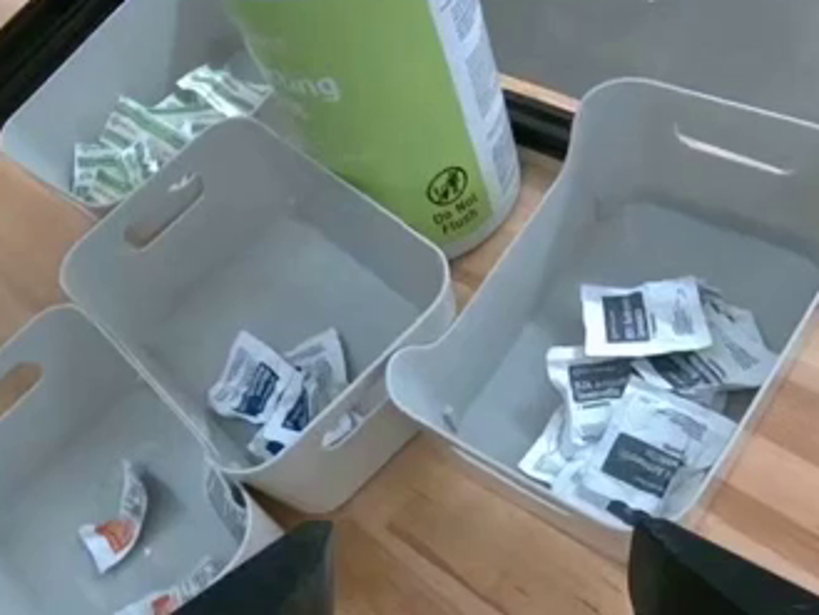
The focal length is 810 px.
side shift to align with the white packet at [643, 319] (millimetres)	right by 97
depth to the white packet at [643, 319] (millimetres)	385
